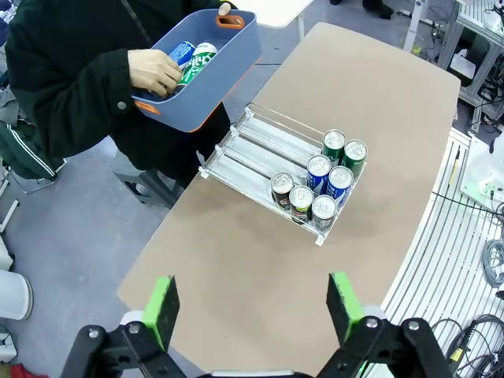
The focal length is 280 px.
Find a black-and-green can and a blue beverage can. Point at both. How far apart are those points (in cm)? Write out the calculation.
Black-and-green can: pixel (356, 149), depth ≈ 58.7 cm
Blue beverage can: pixel (319, 164), depth ≈ 58.8 cm
Gap in the image plane ≈ 9.2 cm
Depth gap = 58.8 - 58.7 = 0.1 cm
Total distance = sqrt(gap in the image plane^2 + depth gap^2) = sqrt(9.2^2 + 0.1^2) = 9.2 cm
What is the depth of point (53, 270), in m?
1.712
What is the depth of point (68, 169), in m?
2.045
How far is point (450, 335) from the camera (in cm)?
61.6
